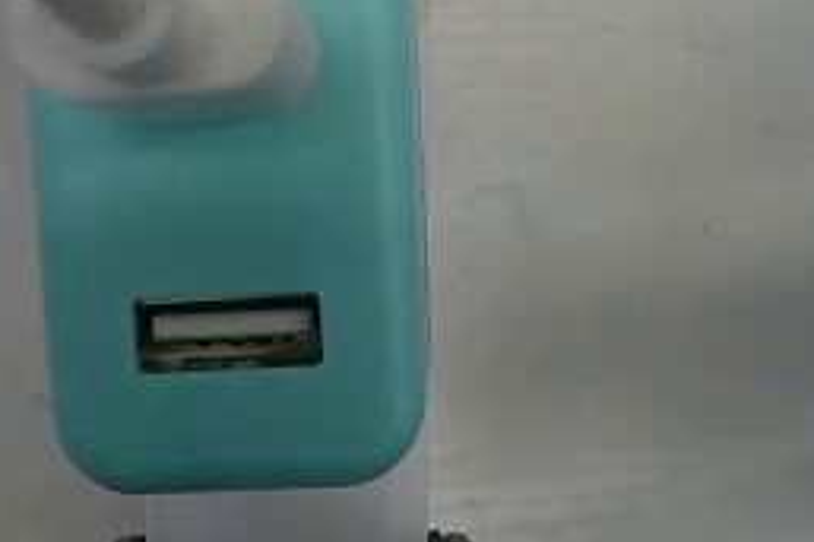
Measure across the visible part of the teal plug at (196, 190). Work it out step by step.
True size ≈ 3.2 cm
Opposite edges: (39, 197), (419, 181)
Size in pixels = sqrt((419 - 39)^2 + (197 - 181)^2) = 380 px
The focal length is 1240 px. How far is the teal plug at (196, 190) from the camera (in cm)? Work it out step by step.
Depth = focal length * true size / size in pixels = 1240 * 3.2 / 380 = 10.4 cm
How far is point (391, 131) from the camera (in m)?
0.10
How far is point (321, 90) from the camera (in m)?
0.10
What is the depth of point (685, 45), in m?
0.23
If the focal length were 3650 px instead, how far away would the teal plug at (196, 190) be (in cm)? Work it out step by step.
Depth = focal length * true size / size in pixels = 3650 * 3.2 / 380 = 30.7 cm
